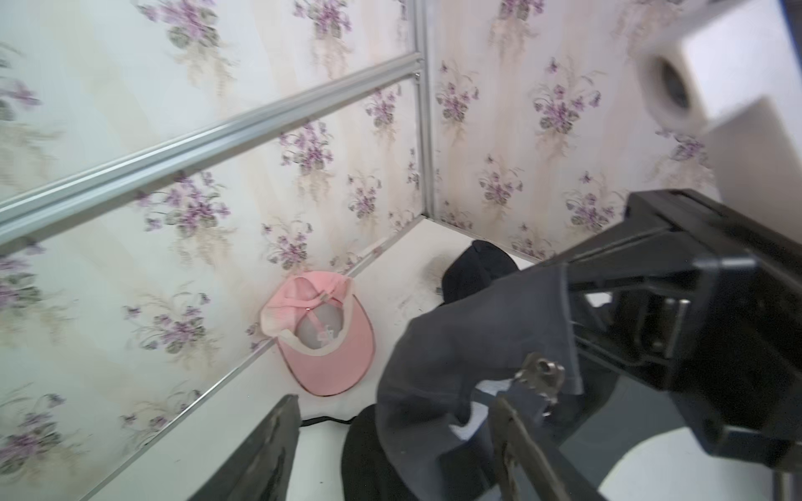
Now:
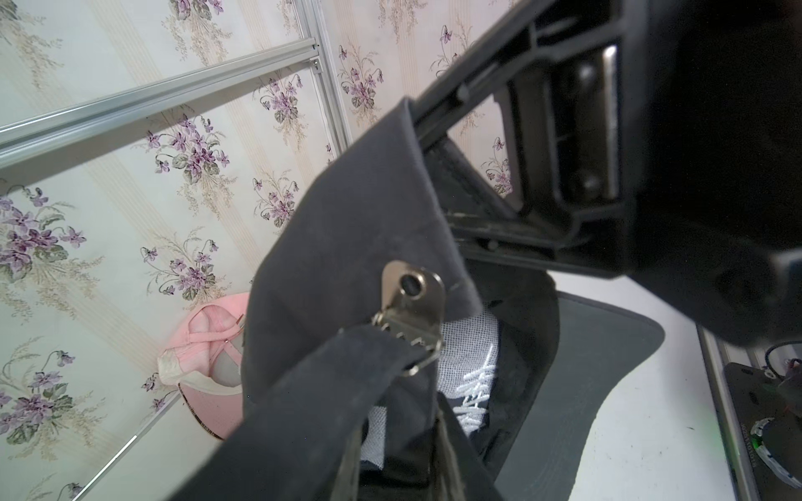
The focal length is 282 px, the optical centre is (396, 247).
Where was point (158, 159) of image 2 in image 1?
[284, 155]
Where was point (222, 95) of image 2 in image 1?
[338, 103]
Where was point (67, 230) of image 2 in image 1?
[220, 205]
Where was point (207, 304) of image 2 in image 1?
[298, 276]
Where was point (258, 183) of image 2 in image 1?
[351, 179]
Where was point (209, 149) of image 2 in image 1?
[320, 148]
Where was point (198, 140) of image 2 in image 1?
[313, 140]
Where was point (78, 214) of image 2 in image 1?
[228, 194]
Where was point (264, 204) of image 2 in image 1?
[352, 197]
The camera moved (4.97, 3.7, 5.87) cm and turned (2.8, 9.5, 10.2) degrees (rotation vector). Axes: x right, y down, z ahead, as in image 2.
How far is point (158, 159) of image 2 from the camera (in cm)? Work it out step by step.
Same point in image 1: (284, 155)
Lens distortion: small
With the camera's turn undone = (284, 155) rotated by (-2.8, -9.5, -10.2) degrees = (213, 190)
Shift in x = 213 - 158 = 55 px
Pixels from centre = 213 - 396 = -183 px
Depth = (focal length × move right - pixels from centre × move ahead) / shift = (282 × 4.97 - (-183) × 5.87) / 55 = (1401.54 - (-1074.21)) / 55 = 2475.75 / 55 = 45.0 cm
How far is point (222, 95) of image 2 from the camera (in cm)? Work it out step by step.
Same point in image 1: (338, 103)
Lens distortion: small, but non-square pixels can throw off triangulation
Depth ≈ 50.1 cm
